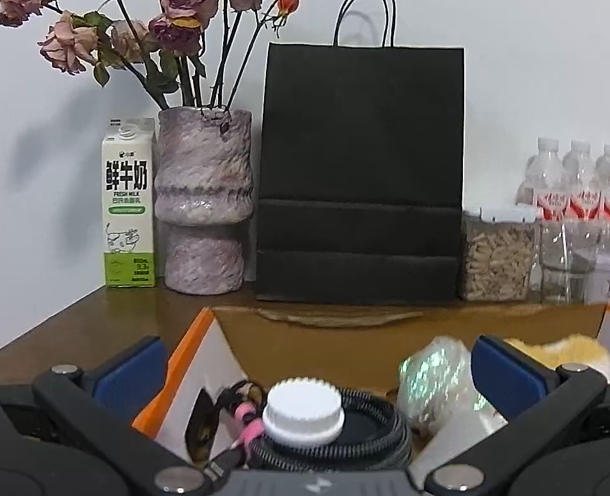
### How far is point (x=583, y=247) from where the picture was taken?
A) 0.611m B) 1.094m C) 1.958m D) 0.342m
A

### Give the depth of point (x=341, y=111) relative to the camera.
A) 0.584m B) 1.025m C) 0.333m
A

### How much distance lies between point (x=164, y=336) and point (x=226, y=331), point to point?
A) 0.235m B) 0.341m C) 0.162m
C

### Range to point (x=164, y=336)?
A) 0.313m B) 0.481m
B

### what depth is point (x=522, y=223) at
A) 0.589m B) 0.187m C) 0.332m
A

